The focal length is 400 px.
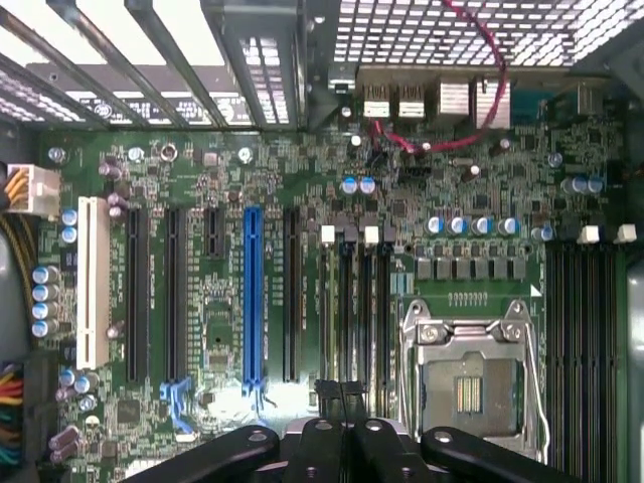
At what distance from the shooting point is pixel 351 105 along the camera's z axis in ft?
0.698

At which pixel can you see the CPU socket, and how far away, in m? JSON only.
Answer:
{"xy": [468, 367], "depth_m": 0.214}

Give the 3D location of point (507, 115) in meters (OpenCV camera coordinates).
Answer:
(0.090, -0.064, 0.191)

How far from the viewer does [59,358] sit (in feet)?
0.678

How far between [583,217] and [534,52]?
101 millimetres

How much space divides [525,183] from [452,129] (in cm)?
5.2

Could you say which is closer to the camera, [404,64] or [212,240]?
[404,64]

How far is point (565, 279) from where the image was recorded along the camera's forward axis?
217 mm

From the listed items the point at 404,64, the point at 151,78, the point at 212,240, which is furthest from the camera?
the point at 212,240

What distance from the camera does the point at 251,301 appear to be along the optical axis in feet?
0.684

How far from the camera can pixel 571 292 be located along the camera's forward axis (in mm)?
217

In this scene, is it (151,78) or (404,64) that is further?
(404,64)

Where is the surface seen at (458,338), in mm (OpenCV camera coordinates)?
(73, 49, 210)

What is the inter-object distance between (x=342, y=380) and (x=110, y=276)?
137 mm

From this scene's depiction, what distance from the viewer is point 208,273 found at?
21.4 centimetres

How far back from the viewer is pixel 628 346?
22.0cm

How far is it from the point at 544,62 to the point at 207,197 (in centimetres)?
17.7

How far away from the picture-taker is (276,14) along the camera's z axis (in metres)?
0.108
